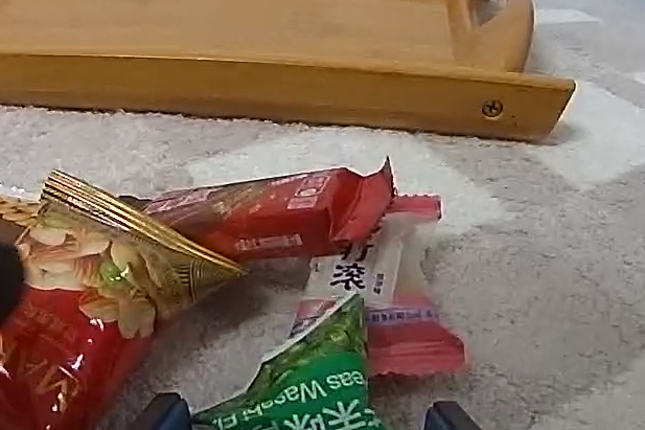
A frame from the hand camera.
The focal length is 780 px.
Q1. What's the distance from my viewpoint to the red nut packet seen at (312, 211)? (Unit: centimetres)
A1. 20.4 centimetres

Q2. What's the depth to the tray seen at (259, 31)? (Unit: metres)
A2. 0.393 metres

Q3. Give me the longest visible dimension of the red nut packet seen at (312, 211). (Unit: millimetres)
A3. 58 millimetres

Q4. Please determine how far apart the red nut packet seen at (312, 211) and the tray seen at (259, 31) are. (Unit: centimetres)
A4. 21.3 centimetres

